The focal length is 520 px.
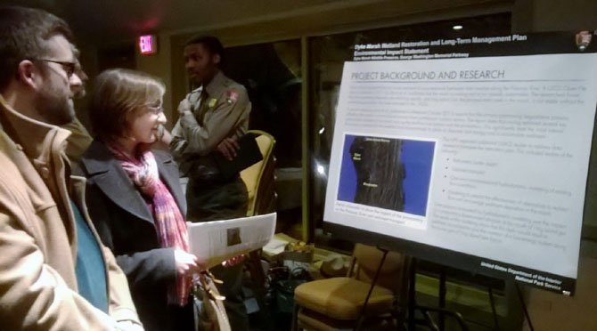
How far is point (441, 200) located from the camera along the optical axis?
1.48 m

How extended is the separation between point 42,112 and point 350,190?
98cm

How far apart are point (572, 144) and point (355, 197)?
0.67 m

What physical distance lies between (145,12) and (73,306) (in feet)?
10.8

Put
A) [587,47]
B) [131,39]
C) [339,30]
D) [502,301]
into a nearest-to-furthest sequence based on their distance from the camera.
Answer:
1. [587,47]
2. [502,301]
3. [339,30]
4. [131,39]

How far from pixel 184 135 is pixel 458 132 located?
156 cm

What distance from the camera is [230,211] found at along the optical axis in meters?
2.57

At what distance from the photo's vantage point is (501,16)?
2.62m

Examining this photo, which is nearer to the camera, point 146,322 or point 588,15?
point 146,322

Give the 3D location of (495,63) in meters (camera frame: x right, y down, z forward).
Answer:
(0.54, -0.28, 1.42)

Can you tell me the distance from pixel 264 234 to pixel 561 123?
898 millimetres

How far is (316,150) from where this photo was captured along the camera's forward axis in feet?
11.9

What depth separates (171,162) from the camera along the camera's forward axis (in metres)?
1.73

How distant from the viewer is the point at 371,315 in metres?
2.18

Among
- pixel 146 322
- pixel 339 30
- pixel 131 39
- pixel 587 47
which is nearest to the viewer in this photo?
pixel 587 47

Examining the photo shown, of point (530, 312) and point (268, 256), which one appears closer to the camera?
point (530, 312)

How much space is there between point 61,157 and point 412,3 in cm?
226

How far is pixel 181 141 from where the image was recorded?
2.63m

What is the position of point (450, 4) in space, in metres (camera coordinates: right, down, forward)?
(0.79, -0.84, 2.67)

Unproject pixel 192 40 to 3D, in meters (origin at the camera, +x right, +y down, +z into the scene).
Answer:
(-0.53, -0.63, 2.61)

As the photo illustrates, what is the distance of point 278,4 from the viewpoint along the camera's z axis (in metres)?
3.31

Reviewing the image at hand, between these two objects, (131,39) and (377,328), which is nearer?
(377,328)

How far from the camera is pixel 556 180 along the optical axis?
1281 millimetres
